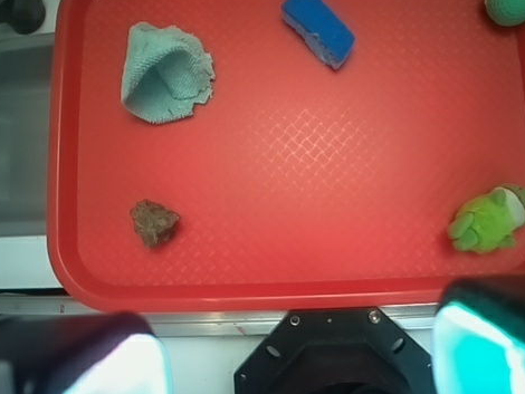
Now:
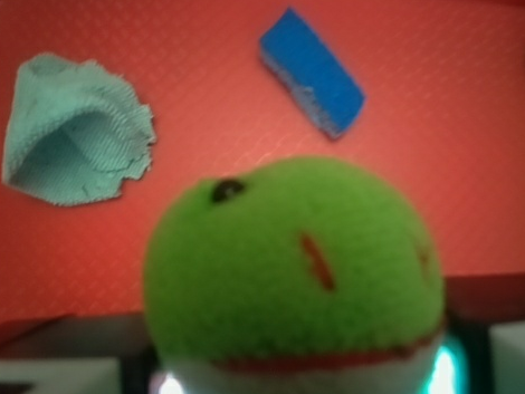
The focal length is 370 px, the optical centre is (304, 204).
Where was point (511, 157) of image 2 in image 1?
[467, 78]
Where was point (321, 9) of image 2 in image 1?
out of view
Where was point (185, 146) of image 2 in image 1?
[235, 81]
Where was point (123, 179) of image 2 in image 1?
[194, 103]
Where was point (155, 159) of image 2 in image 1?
[215, 90]
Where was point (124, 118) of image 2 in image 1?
[197, 58]
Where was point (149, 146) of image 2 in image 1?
[210, 81]
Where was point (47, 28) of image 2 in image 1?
[136, 9]
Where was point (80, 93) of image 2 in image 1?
[173, 39]
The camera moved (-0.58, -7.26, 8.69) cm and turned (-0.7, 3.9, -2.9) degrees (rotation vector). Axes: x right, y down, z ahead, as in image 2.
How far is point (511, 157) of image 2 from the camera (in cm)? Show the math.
In image 1: (467, 78)
Lens distortion: small
With the camera's turn undone = (467, 78) rotated by (0.7, -3.9, 2.9) degrees = (444, 84)
Parallax in y = 84 - 157 = -73 px
Pixels from centre = 84 - 204 = -120 px
Depth = (focal length * move down - pixels from centre * move ahead) / parallax = (370 * (-7.26) - (-120) * 8.69) / (-73) = (-2686.2 - (-1042.8)) / (-73) = -1643.4 / (-73) = 22.5 cm
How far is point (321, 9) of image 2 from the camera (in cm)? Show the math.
In image 1: out of view, so can't triangulate
Estimated depth ≈ 21.0 cm
